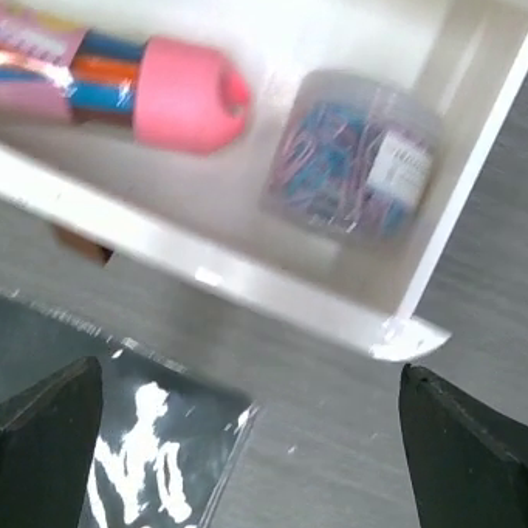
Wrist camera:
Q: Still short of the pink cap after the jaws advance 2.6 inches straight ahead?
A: yep
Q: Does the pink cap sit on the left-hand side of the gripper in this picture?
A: yep
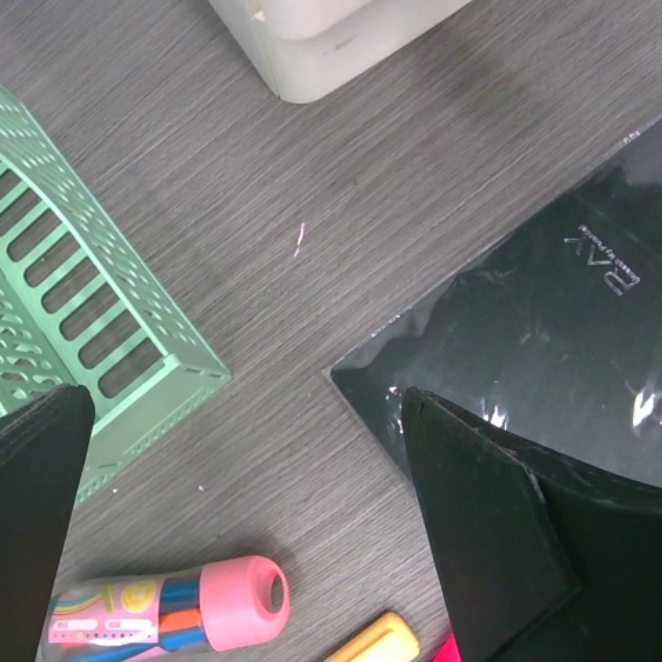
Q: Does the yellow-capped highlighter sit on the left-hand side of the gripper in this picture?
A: nope
